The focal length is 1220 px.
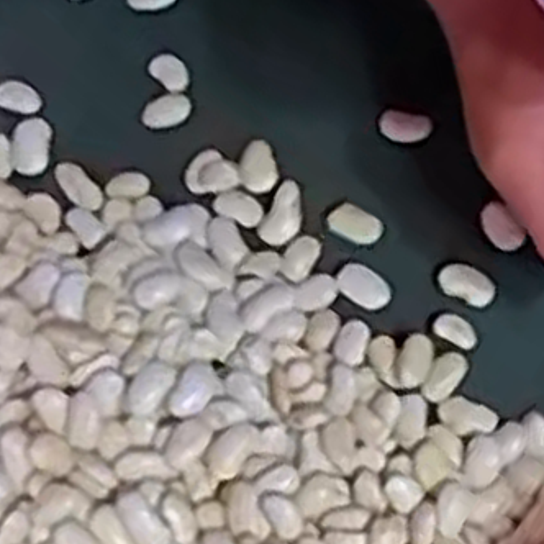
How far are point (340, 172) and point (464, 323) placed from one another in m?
0.07

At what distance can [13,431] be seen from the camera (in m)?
0.44

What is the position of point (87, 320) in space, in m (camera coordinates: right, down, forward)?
(-0.067, 0.018, 0.453)

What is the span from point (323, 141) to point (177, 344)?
9.5cm

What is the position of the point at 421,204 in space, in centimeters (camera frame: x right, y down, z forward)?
(5.7, -2.6, 45.7)

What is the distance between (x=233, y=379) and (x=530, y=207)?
0.438 feet

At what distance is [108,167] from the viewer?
1.573 ft

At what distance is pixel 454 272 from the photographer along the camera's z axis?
44.9 centimetres

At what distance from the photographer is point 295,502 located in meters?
0.43

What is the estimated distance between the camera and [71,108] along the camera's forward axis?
0.49 metres

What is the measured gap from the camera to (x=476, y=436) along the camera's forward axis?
43.4 centimetres

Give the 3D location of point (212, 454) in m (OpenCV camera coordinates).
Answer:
(-0.021, 0.066, 0.439)

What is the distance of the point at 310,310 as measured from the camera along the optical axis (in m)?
0.46

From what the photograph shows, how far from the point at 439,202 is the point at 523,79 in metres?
0.09

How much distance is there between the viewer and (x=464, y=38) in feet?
1.28

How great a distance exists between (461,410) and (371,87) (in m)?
0.13

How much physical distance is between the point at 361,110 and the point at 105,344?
0.429 feet

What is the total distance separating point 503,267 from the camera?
44.8cm
